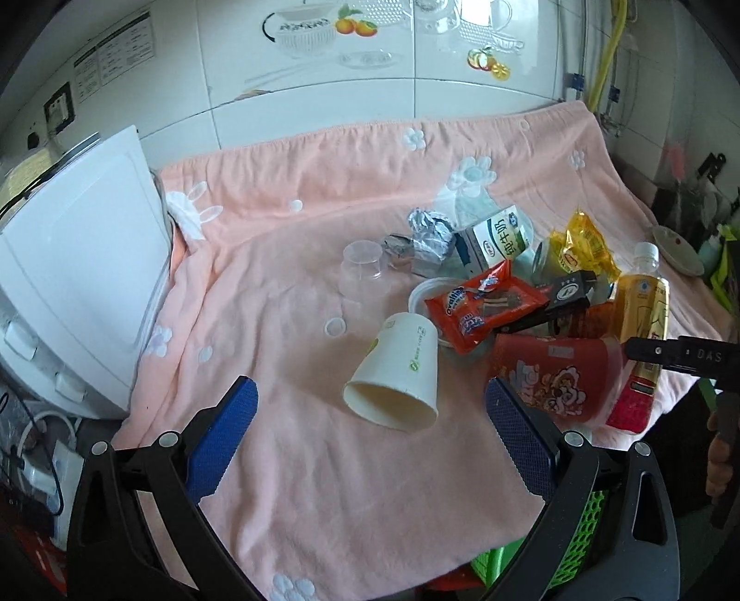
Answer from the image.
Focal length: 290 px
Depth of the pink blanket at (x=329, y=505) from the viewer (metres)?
Depth: 0.176 metres.
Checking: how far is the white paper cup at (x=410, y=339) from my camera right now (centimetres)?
About 22.2 centimetres from the camera.
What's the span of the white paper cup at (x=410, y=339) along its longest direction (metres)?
It comes to about 0.096 metres.
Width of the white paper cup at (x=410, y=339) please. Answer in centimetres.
Best guess: 6.2 centimetres.
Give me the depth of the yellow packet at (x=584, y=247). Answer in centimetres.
The yellow packet at (x=584, y=247) sits about 25.0 centimetres away.
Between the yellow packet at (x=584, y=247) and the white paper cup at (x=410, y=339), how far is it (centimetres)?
~22.7 centimetres
